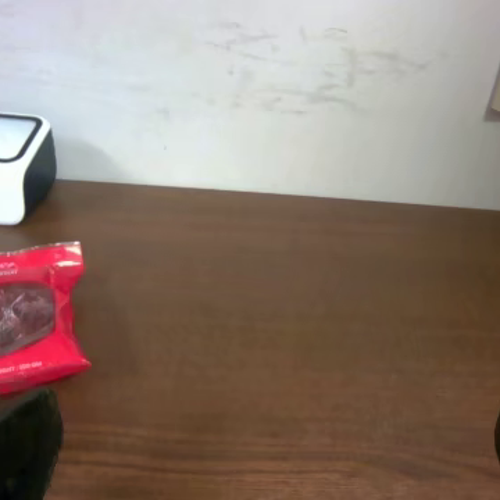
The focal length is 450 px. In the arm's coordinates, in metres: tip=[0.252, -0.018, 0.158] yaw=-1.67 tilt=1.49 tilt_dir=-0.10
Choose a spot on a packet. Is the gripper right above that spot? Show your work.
Packet: at (0, 347)
Where the gripper would land: below the image
Error right in the image: about -0.170 m
Error up in the image: about 0.155 m
Image right, in the arm's axes = (cos(yaw), sin(yaw)) = (cos(-1.67), sin(-1.67)) = (-0.099, -0.995)
Image up, in the arm's axes = (-sin(yaw), cos(yaw)) = (0.995, -0.099)
Move = error right * image right + error up * image up = -0.170 * (-0.099, -0.995) + 0.155 * (0.995, -0.099) = (0.171, 0.154) m
New position = tip + move = (0.252, -0.018) + (0.171, 0.154) = (0.423, 0.136) m
Length of the move = sqrt(0.171^2 + 0.154^2) = 0.230 m
Lined up (within 0.02 m)? 0.230 >= 0.02, so no
